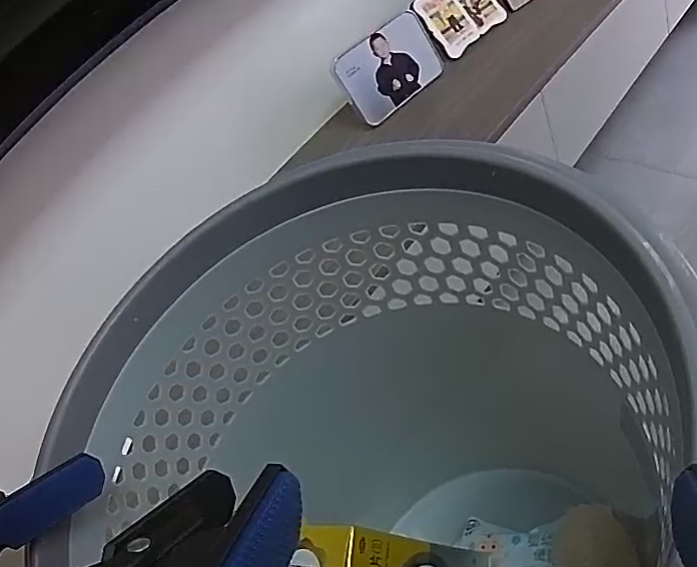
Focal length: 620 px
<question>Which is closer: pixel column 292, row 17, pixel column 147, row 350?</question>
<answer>Pixel column 147, row 350.</answer>
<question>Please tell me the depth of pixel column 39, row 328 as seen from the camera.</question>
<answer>About 74.2 cm.</answer>
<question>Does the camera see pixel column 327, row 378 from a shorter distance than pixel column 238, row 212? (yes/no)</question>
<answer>No.</answer>
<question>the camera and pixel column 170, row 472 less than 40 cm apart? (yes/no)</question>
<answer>Yes.</answer>
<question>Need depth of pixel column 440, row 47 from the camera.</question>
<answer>About 94.3 cm.</answer>
